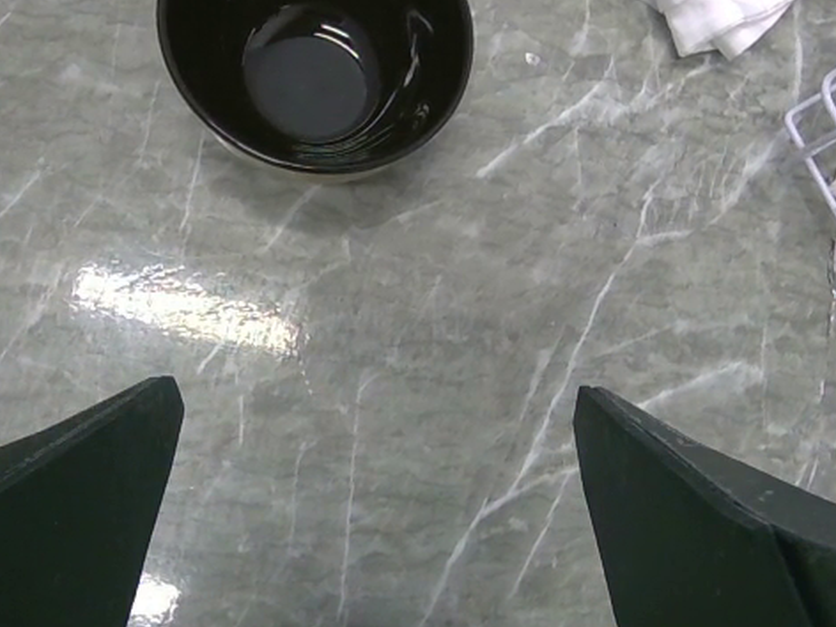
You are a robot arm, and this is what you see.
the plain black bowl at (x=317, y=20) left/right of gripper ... left
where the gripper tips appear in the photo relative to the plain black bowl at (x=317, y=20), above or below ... below
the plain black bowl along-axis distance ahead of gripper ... 20 centimeters
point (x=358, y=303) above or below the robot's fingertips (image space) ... above
